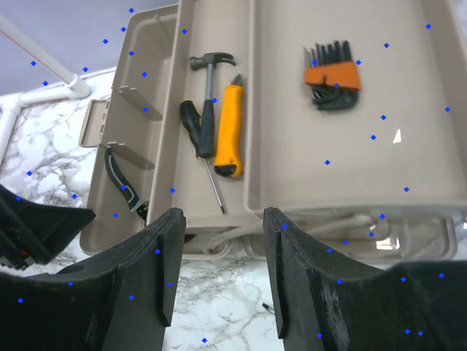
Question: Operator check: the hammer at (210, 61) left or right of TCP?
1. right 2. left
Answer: 2.

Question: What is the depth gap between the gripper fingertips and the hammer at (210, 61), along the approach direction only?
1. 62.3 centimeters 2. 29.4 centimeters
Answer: 2.

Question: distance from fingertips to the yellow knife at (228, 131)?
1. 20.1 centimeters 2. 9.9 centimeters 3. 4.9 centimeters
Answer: 1.

